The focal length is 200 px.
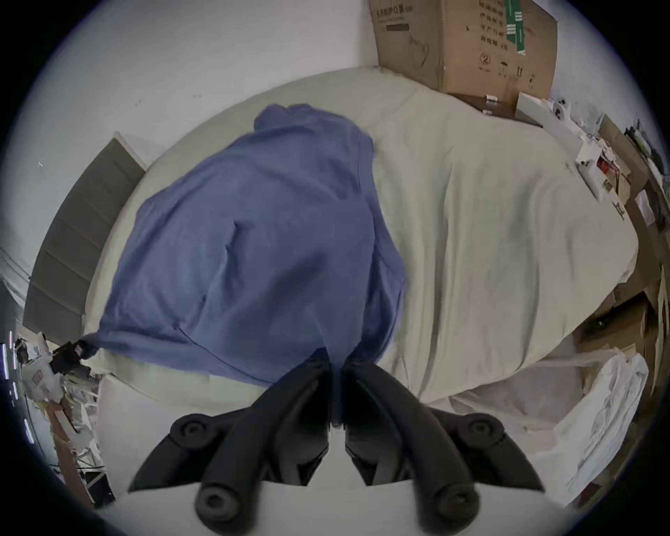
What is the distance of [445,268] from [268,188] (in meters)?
0.242

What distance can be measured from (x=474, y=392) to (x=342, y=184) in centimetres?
25.8

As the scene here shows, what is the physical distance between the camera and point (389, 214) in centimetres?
19.9

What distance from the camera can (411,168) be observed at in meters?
0.222

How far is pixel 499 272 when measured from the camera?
14.7 centimetres

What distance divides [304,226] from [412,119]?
0.976ft

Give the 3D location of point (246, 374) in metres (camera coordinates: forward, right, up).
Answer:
(0.154, -0.082, -0.098)

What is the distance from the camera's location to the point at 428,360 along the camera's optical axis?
0.136m

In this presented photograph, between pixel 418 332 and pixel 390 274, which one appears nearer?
pixel 418 332

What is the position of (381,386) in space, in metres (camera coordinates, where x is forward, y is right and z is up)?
(0.068, 0.018, -0.046)

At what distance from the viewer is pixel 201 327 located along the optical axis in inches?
7.14

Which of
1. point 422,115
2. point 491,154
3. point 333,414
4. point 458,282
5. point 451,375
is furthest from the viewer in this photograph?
point 422,115

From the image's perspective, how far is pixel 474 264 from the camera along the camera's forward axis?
0.157 meters

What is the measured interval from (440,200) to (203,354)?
307 mm

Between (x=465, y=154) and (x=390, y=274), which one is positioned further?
(x=465, y=154)

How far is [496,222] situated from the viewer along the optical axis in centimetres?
16.7

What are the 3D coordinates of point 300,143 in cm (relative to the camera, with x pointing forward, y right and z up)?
(27.1, -5.4, 19.8)

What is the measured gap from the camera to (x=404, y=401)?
5.8 centimetres

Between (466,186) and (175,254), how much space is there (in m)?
0.426

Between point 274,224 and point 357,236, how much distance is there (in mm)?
101

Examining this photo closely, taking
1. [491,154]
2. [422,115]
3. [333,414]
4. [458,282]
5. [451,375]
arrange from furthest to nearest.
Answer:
[422,115] > [491,154] > [458,282] > [451,375] > [333,414]

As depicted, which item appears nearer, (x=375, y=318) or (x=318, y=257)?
(x=375, y=318)

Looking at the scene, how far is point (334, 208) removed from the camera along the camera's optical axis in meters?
0.214
